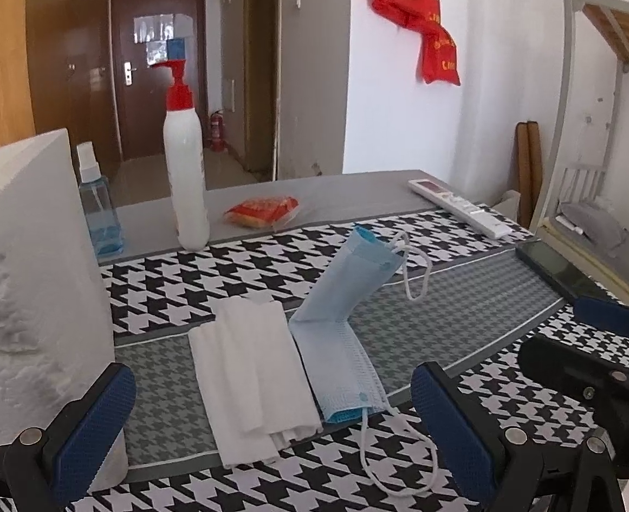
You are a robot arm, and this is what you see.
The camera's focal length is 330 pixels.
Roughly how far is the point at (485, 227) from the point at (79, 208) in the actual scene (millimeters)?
roughly 452 mm

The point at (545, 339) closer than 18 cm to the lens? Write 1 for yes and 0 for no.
1

